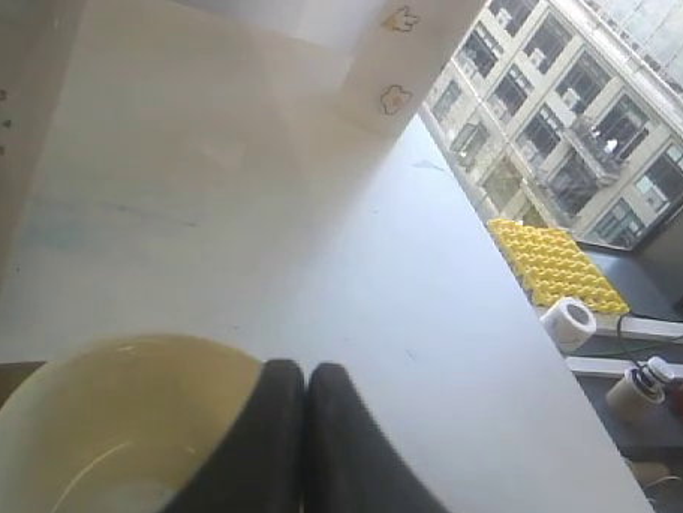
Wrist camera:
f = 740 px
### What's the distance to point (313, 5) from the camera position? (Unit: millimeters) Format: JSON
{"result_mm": 683}

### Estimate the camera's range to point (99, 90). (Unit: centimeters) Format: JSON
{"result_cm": 47.6}

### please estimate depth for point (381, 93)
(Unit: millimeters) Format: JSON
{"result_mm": 574}

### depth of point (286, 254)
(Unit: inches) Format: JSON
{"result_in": 16.5}

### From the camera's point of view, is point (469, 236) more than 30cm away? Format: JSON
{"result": true}

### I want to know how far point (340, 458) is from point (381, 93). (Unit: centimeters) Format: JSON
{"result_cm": 51.1}

